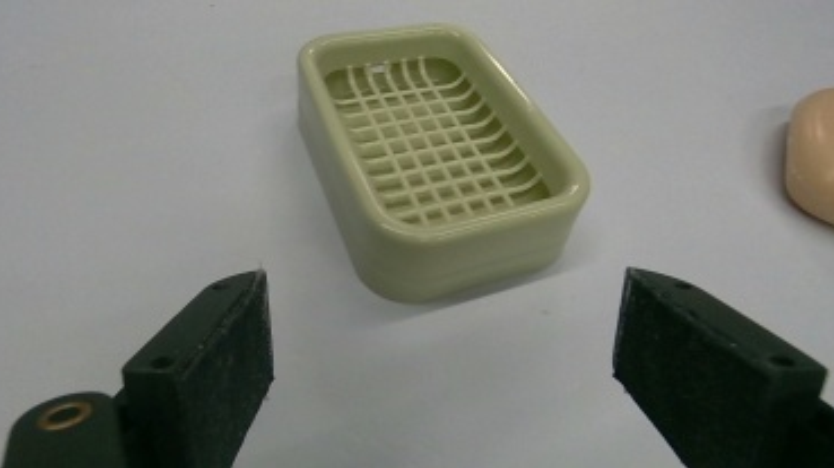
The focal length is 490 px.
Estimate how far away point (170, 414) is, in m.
0.065
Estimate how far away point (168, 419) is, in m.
0.066
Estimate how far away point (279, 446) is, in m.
0.142
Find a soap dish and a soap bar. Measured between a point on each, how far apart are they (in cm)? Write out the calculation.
Soap dish: pixel (455, 179), depth ≈ 18.8 cm
Soap bar: pixel (830, 125), depth ≈ 22.2 cm
Offset across the image ≈ 17.8 cm
Depth offset = 22.2 - 18.8 = 3.4 cm
Total distance = sqrt(offset across the image^2 + depth offset^2) = sqrt(17.8^2 + 3.4^2) = 18.1 cm
